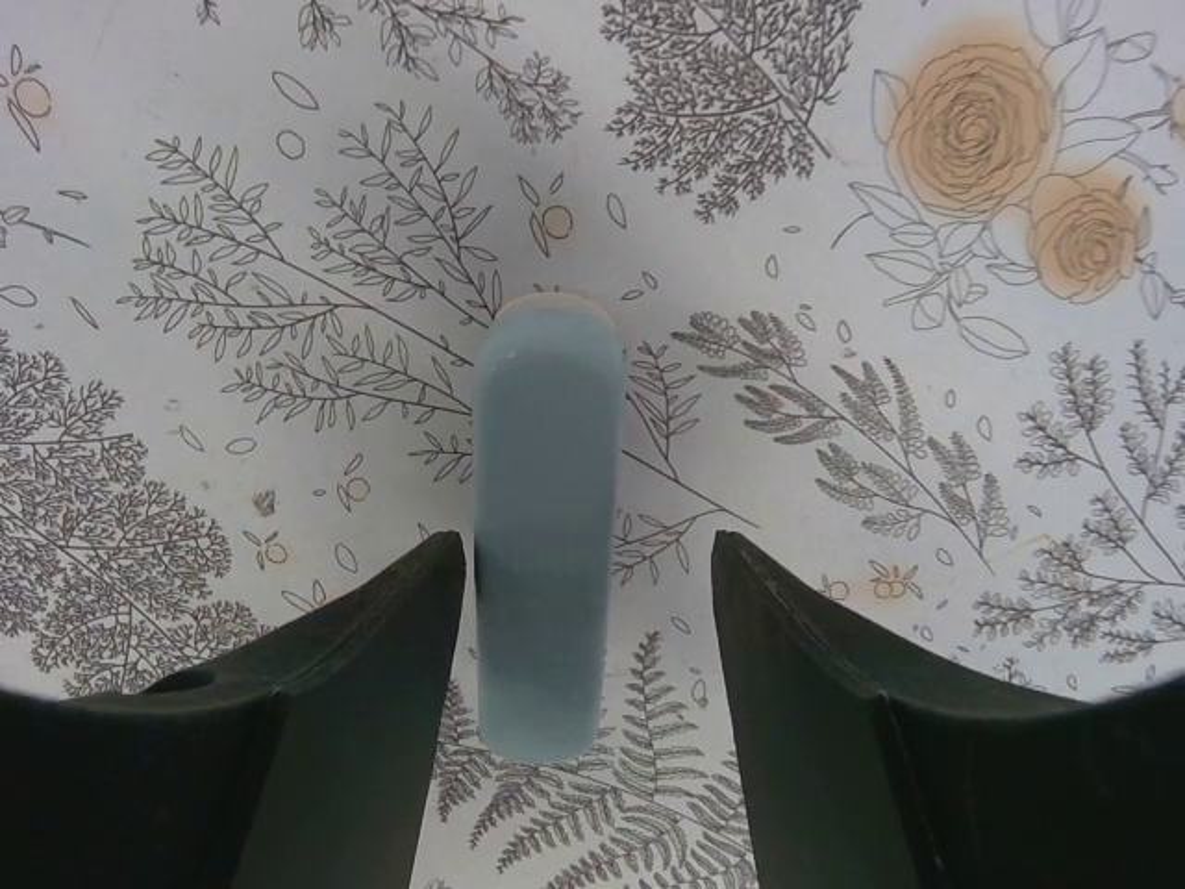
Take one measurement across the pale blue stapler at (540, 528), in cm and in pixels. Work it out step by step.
Physical size ≈ 2.7 cm
Edge pixels: (474, 526), (613, 532)
Size in pixels = √((613 − 474)² + (532 − 526)²) = 139 px
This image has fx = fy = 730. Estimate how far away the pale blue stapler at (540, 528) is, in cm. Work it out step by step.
Distance = focal length × physical size ÷ size in pixels = 730 × 2.7 ÷ 139 = 14.2 cm
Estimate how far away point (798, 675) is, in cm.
8.7
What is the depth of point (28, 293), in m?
0.168
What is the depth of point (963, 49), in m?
0.165
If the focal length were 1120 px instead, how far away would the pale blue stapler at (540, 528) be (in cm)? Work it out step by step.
Distance = focal length × physical size ÷ size in pixels = 1120 × 2.7 ÷ 139 = 21.8 cm
